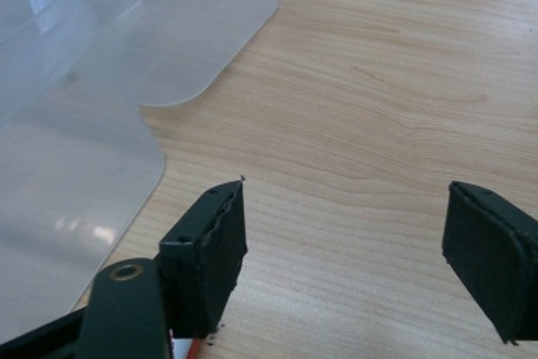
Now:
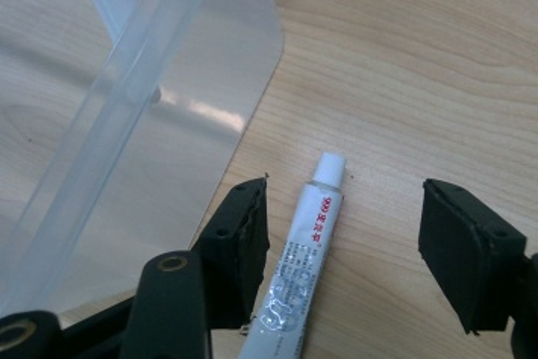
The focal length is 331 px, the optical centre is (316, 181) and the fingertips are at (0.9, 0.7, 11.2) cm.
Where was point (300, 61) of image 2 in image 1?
[179, 183]
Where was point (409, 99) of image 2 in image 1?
[283, 212]
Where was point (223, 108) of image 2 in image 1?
[94, 224]
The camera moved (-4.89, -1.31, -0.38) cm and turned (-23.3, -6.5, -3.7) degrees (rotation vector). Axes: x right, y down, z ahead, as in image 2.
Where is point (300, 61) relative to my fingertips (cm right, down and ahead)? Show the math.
Same point in image 1: (179, 183)
Lens distortion: small
With the camera's turn undone = (179, 183) rotated by (23.3, 6.5, 3.7) degrees = (216, 35)
Parallax in x = 216 - 300 = -84 px
Pixels from centre = 216 - 316 = -100 px
Depth = (focal length * move right - pixels from centre * move ahead) / parallax = (331 * (-4.89) - (-100) * (-0.38)) / (-84) = (-1618.59 - 38) / (-84) = -1656.59 / (-84) = 19.7 cm
Right of the camera = (x - centre x) * depth / focal length = (300 - 316) * 19.7 / 331 = -1.0 cm
Down from the camera = (y - centre y) * depth / focal length = (61 - 181) * 19.7 / 331 = -7.1 cm
From the fingertips = (right, down, depth) - fingertips = (-1.0, -7.1, 19.7) - (0.9, 0.7, 11.2) = (-1.9, -7.8, 8.5) cm
Would closing now pinch that exact spot? no
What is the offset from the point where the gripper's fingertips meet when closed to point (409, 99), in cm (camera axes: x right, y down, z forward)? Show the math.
Same point in image 1: (283, 212)
Lens distortion: small
With the camera's turn undone = (283, 212) rotated by (23.3, 6.5, 3.7) degrees = (323, 73)
Parallax in x = 323 - 409 = -86 px
Pixels from centre = 323 - 316 = 7 px
Depth = (focal length * move right - pixels from centre * move ahead) / parallax = (331 * (-4.89) - 7 * (-0.38)) / (-86) = (-1618.59 - (-2.66)) / (-86) = -1615.93 / (-86) = 18.8 cm
Right of the camera = (x - centre x) * depth / focal length = (409 - 316) * 18.8 / 331 = 5.3 cm
Down from the camera = (y - centre y) * depth / focal length = (99 - 181) * 18.8 / 331 = -4.7 cm
From the fingertips = (right, down, depth) - fingertips = (5.3, -4.7, 18.8) - (0.9, 0.7, 11.2) = (4.4, -5.4, 7.6) cm
Would closing now pinch that exact spot? no
